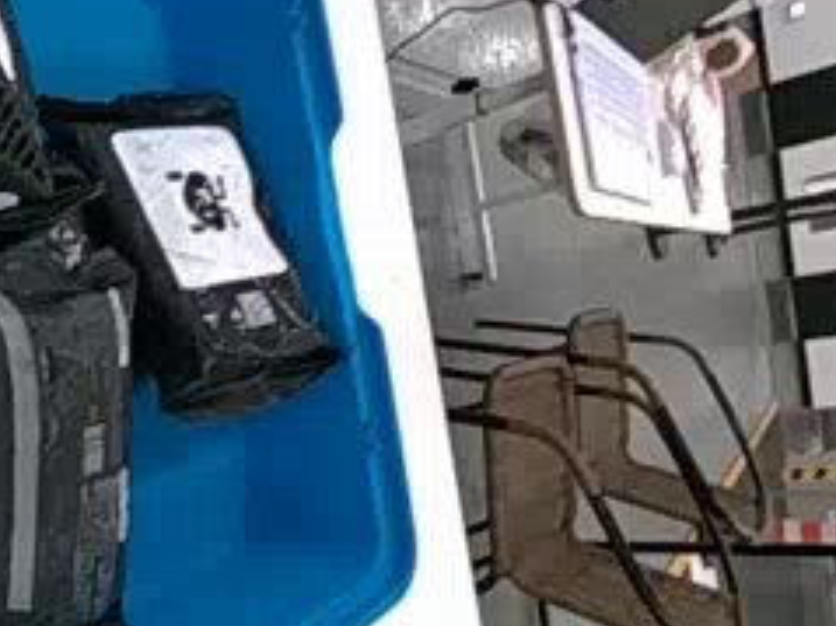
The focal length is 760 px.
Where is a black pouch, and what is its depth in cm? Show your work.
Position in the image: (236, 347)
Edge pixels: (128, 99), (260, 407)
Apparent size = √((260 − 128)² + (407 − 99)²) = 335 px
Physical size ≈ 12.6 cm
Distance from the camera = focal length × physical size / apparent size = 760 × 12.6 / 335 = 28.6 cm
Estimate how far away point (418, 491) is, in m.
0.49
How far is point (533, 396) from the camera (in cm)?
151.1
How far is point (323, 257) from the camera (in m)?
0.32
